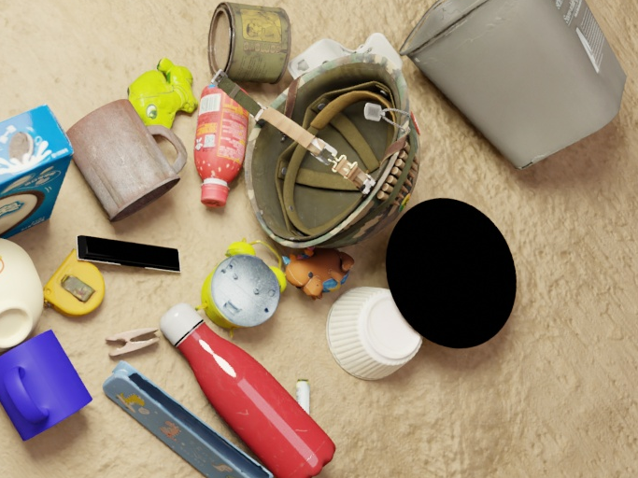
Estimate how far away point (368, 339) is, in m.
0.993
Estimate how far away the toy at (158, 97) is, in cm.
99.4
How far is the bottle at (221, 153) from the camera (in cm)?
99.3
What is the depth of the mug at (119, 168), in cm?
93.9
